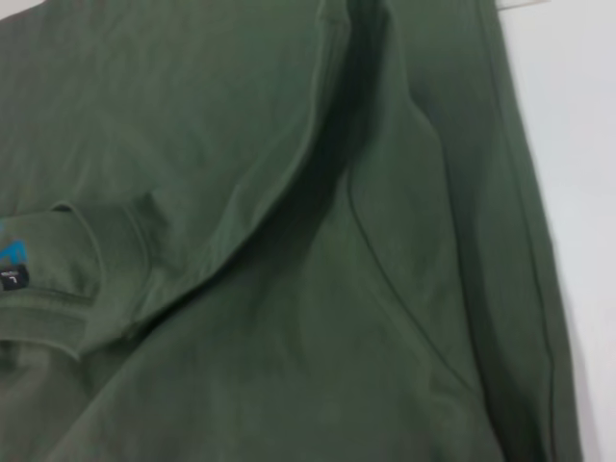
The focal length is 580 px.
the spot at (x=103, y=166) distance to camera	356 mm
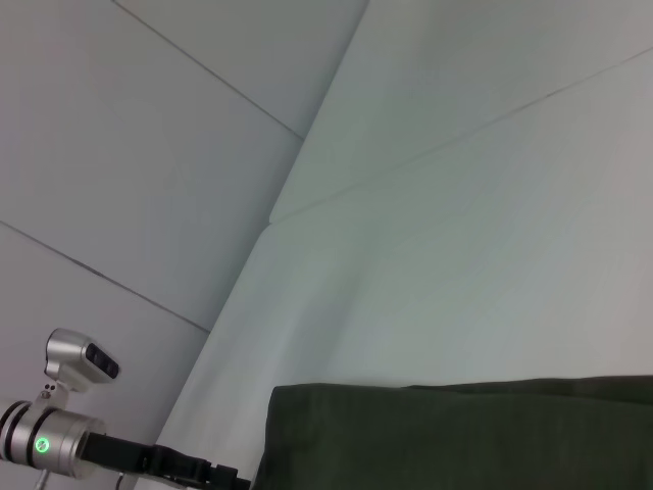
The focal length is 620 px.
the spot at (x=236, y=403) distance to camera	767 mm
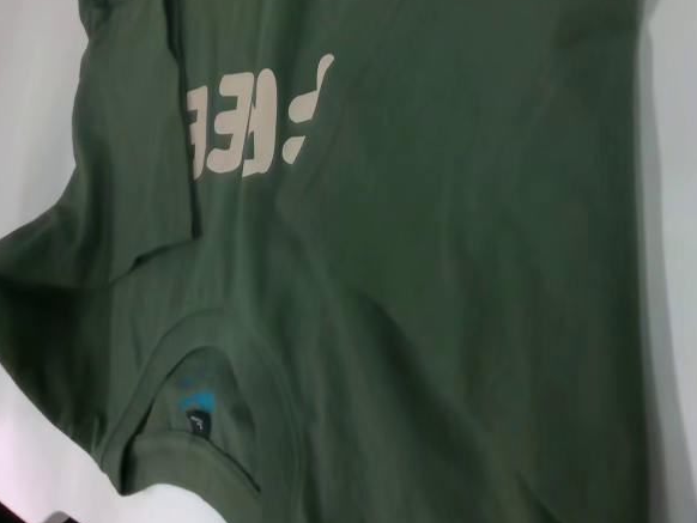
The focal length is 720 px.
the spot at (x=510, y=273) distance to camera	239 mm
